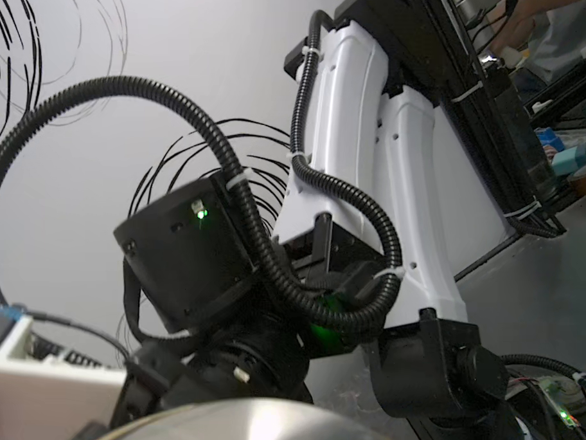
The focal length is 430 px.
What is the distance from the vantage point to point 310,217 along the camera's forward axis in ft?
0.975

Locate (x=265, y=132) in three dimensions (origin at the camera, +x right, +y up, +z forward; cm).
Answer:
(-4.4, 11.2, 63.3)

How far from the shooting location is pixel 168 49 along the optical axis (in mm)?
605

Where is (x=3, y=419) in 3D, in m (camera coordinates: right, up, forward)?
(-0.111, -0.071, 0.145)

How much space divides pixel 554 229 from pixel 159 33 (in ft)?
1.948

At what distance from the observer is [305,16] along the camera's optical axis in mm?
625

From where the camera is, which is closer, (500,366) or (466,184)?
(500,366)

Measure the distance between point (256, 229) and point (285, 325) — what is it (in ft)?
0.172

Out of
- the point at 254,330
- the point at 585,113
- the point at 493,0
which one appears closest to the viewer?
the point at 254,330

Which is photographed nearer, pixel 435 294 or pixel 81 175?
pixel 435 294

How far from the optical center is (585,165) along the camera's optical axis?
70.2cm

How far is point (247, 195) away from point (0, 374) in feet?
0.428

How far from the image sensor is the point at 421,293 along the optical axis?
338mm

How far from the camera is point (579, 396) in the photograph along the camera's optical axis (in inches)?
15.48

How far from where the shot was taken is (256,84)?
62.5cm

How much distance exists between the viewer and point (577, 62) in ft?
4.051

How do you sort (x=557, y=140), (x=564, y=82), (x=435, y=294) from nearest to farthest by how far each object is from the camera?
(x=435, y=294) → (x=557, y=140) → (x=564, y=82)

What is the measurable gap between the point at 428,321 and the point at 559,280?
30.9cm

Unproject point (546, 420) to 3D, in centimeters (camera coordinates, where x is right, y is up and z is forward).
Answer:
(22.7, -17.2, 39.7)

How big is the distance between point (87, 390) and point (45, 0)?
0.599 meters

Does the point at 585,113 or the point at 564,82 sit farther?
the point at 564,82

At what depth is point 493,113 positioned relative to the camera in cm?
64.7

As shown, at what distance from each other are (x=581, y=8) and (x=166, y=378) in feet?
4.635
